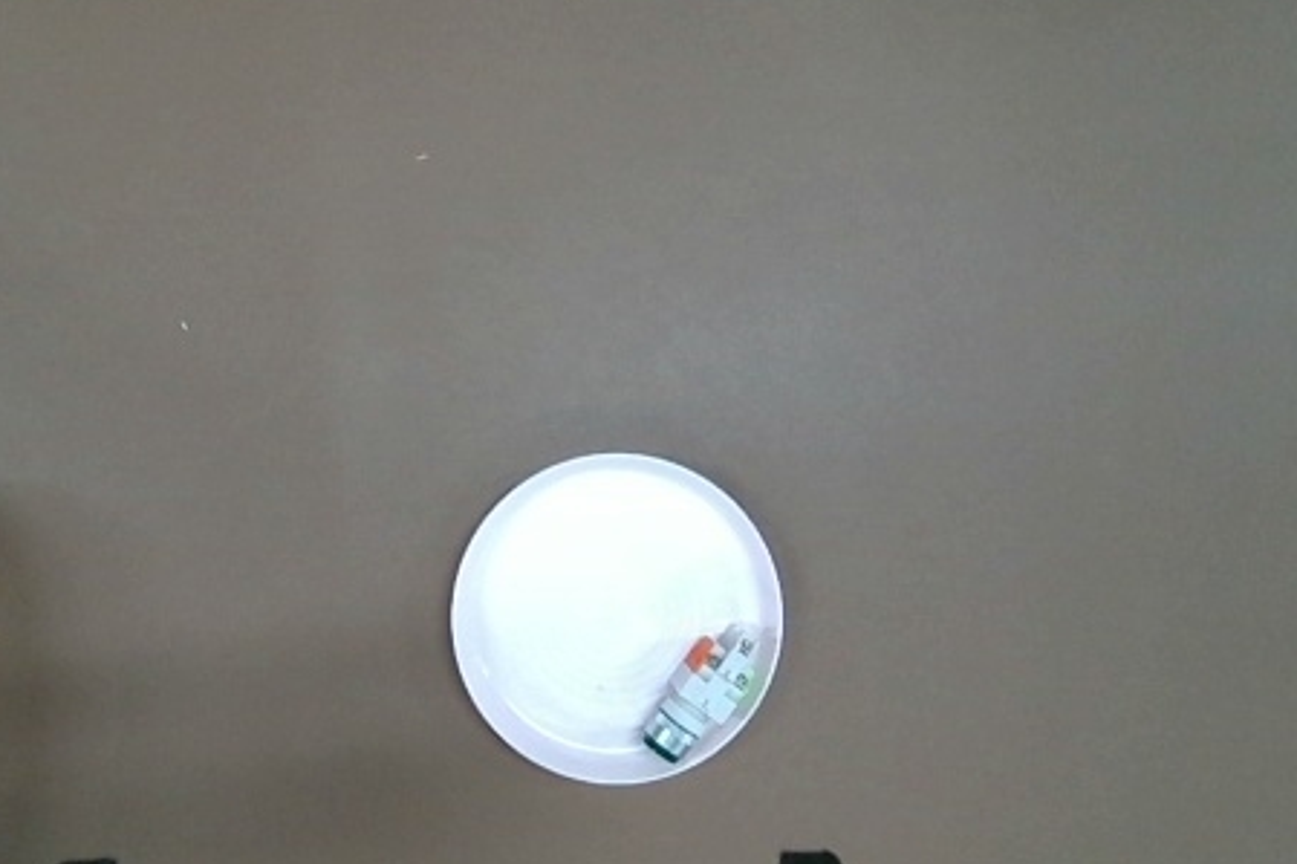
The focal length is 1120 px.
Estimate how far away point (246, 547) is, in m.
0.64
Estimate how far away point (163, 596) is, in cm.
64.2
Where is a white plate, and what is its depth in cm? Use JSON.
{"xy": [616, 559], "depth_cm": 64.0}
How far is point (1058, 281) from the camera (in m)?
0.64
